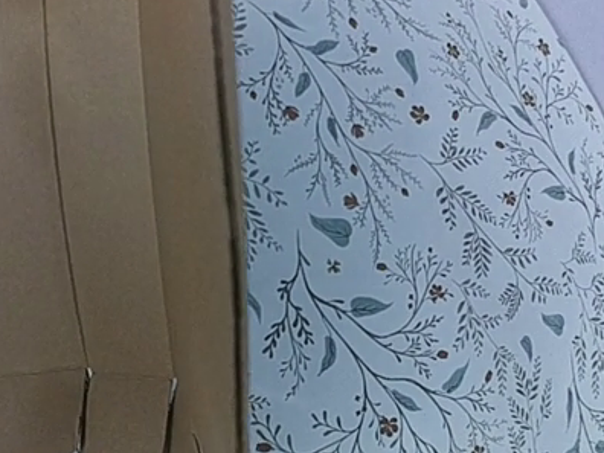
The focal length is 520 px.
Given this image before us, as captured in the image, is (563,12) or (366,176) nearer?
(366,176)

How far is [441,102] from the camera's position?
1.385 ft

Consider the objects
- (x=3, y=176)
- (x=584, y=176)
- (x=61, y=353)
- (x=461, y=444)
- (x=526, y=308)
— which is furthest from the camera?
(x=584, y=176)

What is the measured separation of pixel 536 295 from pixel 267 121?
270 millimetres

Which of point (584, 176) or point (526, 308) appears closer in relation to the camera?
point (526, 308)

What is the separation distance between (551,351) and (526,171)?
6.29 inches

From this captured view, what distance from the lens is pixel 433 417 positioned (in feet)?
1.22

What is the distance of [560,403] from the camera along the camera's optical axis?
41.4cm

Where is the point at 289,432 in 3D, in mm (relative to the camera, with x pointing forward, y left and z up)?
(336, 7, -140)

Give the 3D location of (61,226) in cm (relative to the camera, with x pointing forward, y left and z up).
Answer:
(25.8, 12.8, 0.0)

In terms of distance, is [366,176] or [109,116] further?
[366,176]

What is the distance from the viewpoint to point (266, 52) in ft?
1.25

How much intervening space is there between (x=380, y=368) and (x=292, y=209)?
0.13m

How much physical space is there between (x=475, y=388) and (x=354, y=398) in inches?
4.19

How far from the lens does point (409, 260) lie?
15.21 inches

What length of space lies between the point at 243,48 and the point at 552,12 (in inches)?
13.79

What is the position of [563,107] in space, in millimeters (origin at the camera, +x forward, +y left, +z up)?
(473, -266, 119)

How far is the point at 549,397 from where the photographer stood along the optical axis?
0.41 metres

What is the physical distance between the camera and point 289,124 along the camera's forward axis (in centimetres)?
37.4

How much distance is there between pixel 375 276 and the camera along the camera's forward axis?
1.231 ft

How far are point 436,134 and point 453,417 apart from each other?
0.22 m

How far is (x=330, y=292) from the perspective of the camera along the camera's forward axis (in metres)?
0.36

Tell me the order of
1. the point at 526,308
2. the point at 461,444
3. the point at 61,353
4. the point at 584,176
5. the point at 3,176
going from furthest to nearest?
the point at 584,176 → the point at 526,308 → the point at 461,444 → the point at 61,353 → the point at 3,176
